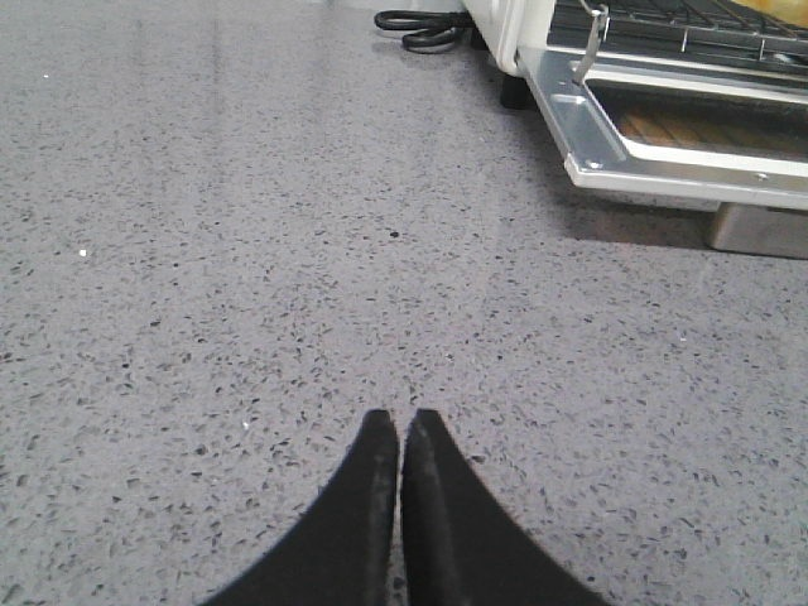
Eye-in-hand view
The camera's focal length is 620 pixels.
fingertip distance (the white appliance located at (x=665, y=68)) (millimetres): 339
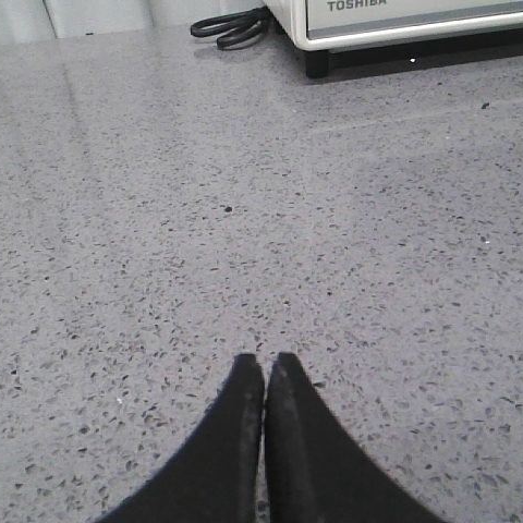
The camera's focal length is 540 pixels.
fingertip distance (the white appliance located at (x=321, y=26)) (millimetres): 308
